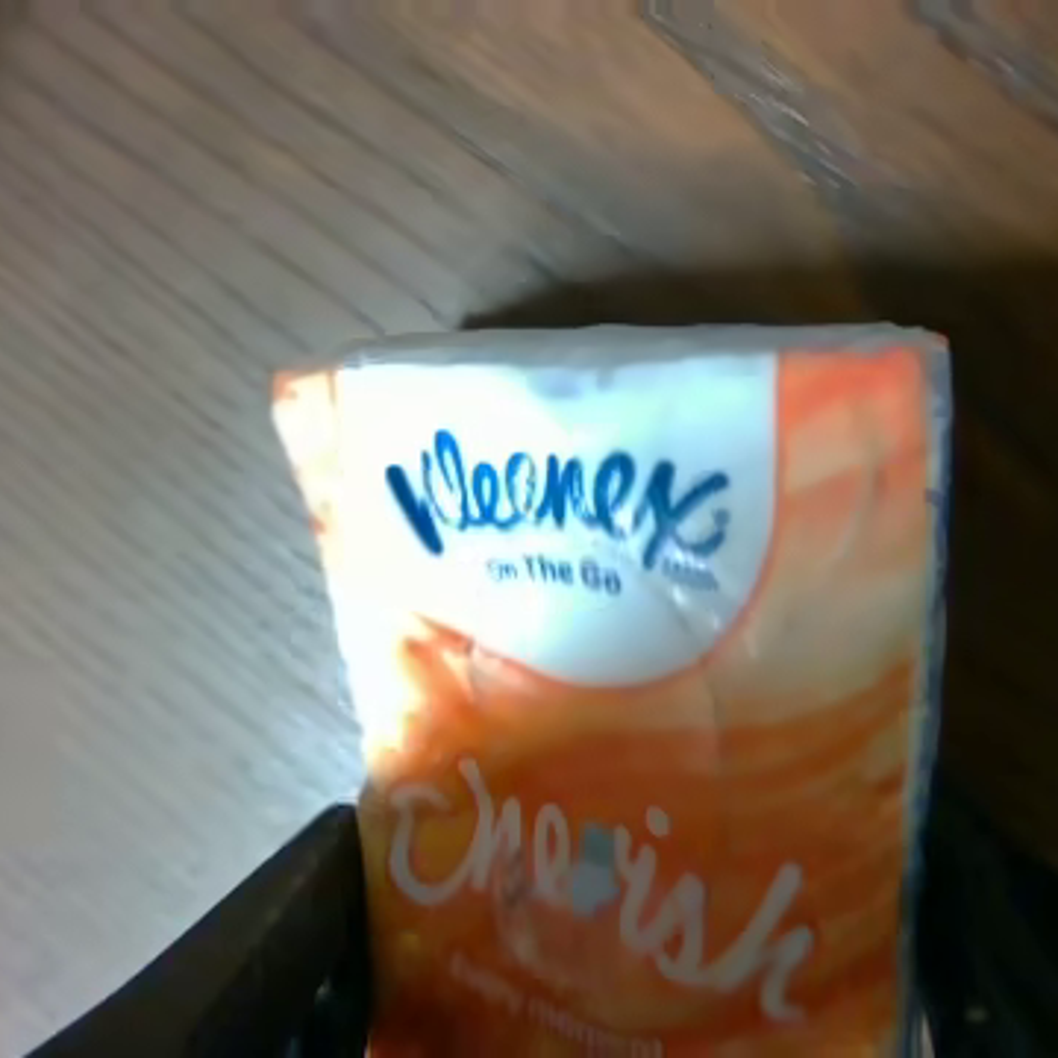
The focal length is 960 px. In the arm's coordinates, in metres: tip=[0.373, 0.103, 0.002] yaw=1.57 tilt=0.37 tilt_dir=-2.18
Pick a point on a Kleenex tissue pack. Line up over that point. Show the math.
Kleenex tissue pack: at (636, 733)
Going straight down, the gripper lands at: (609, 875)
Error right in the picture ≈ 0.008 m
Error up in the picture ≈ 0.025 m
Picture right, in the arm's axes = (cos(yaw), sin(yaw)) = (cos(1.57), sin(1.57)) = (0.001, 1.000)
Picture up, in the arm's axes = (-sin(yaw), cos(yaw)) = (-1.000, 0.001)
Move = error right × picture right + error up × picture up = 0.008 × (0.001, 1.000) + 0.025 × (-1.000, 0.001) = (-0.025, 0.008) m
New position = tip + move = (0.373, 0.103) + (-0.025, 0.008) = (0.348, 0.111) m
Distance to move = √((-0.025)² + 0.008²) = 0.026 m
Already lined up (within 0.02 m)? 0.026 ≥ 0.02, so no
